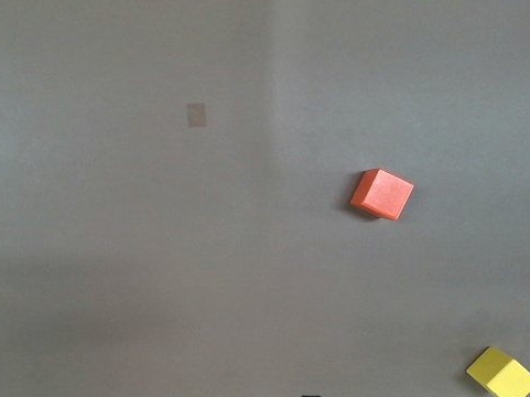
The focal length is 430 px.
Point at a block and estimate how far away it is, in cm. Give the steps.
Pixel: (495, 371)
Endpoints: (489, 391), (516, 360)
Size in pixels = sqrt((516 - 489)^2 + (391 - 360)^2) = 41 px
True size ≈ 5.2 cm
Depth = focal length * true size / size in pixels = 430 * 5.2 / 41 = 54.5 cm
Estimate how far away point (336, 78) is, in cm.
55.2
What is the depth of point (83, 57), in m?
0.552
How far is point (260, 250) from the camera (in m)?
0.579
